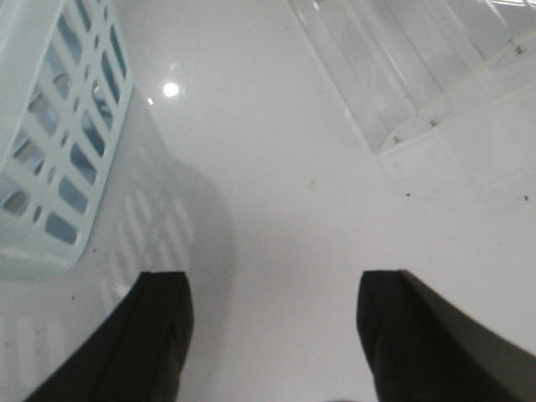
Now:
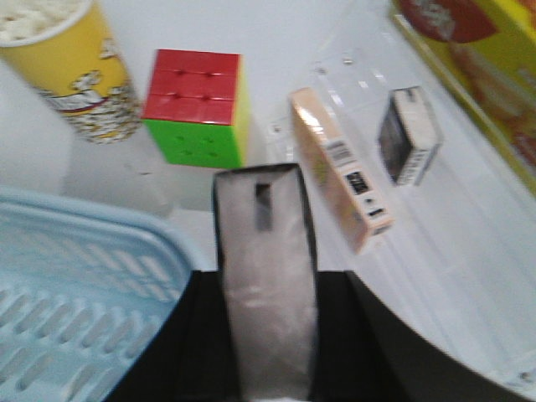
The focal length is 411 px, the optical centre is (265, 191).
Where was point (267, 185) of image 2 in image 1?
out of view
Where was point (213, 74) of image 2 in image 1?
out of view
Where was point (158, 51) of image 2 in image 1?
out of view
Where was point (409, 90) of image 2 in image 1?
out of view
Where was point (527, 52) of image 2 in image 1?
out of view
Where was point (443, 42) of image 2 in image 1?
out of view
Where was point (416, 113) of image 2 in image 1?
out of view
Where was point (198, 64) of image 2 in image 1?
out of view
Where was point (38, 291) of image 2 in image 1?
out of view
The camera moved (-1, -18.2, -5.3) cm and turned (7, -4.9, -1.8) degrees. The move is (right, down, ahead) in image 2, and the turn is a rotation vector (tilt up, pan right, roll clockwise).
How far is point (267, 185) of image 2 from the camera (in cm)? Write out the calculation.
Same point in image 1: out of view, so can't triangulate
Depth by eye ≈ 9.6 cm
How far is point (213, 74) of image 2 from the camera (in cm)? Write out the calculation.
Same point in image 1: out of view, so can't triangulate
Depth by eye ≈ 41.1 cm
